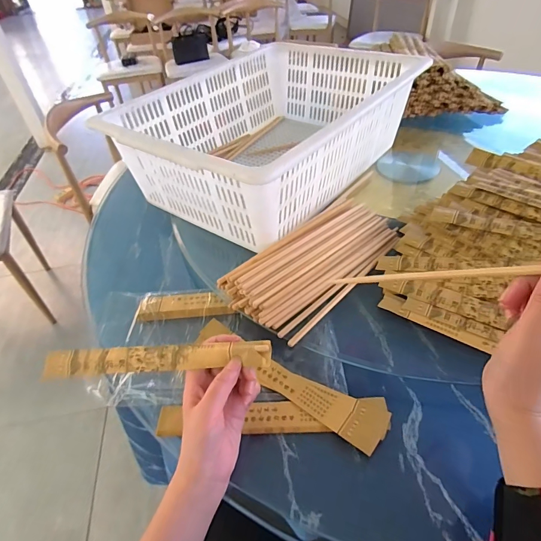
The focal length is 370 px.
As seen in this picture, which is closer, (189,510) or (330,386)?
(189,510)

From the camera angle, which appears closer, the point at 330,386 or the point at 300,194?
the point at 330,386

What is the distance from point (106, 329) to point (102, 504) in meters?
0.766

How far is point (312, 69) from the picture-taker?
2.553 feet

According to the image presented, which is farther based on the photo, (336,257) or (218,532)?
(218,532)

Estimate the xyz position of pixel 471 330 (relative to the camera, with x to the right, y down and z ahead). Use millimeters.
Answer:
(235, 71, 430)

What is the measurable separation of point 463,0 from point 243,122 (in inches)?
68.13

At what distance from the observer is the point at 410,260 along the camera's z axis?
1.651ft

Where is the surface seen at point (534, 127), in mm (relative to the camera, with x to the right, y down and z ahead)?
(1249, -676, 1739)

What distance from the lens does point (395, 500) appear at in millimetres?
361

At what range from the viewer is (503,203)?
1.593 feet

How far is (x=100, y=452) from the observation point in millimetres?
1087

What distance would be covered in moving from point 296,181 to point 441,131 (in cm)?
51.8

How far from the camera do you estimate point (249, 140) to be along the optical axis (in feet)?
2.668

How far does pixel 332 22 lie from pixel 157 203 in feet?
7.314

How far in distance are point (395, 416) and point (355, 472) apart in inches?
3.04

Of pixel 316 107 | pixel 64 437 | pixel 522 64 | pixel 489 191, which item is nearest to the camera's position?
pixel 489 191

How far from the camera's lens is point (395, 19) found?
2.010 m

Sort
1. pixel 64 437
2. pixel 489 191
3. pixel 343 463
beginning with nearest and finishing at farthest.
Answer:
pixel 343 463 → pixel 489 191 → pixel 64 437

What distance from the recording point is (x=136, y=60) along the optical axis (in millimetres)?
2049

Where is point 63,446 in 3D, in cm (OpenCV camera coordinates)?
(-62.2, 52.8, 110.3)

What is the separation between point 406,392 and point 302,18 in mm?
2509

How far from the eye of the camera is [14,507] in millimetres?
997
